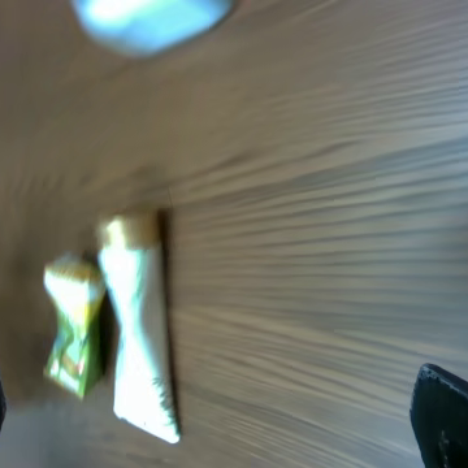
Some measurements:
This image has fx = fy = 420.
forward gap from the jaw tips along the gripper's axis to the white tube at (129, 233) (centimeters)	22.9
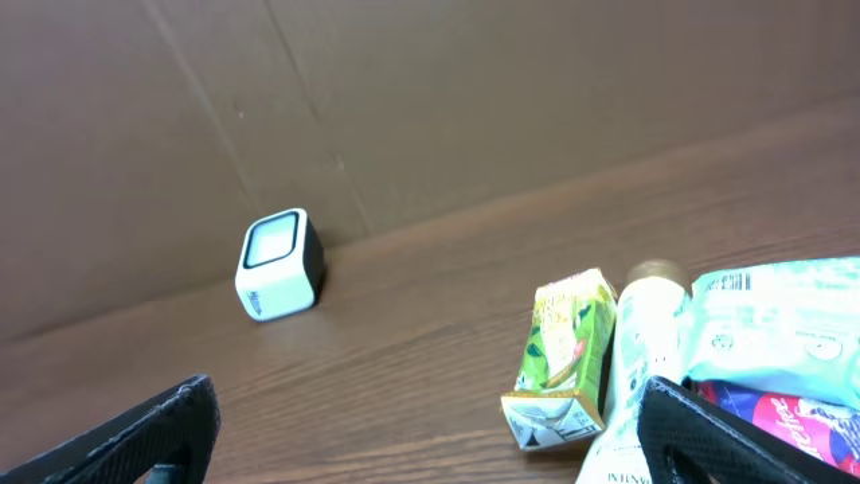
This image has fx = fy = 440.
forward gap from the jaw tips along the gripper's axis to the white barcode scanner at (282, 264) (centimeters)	37.8
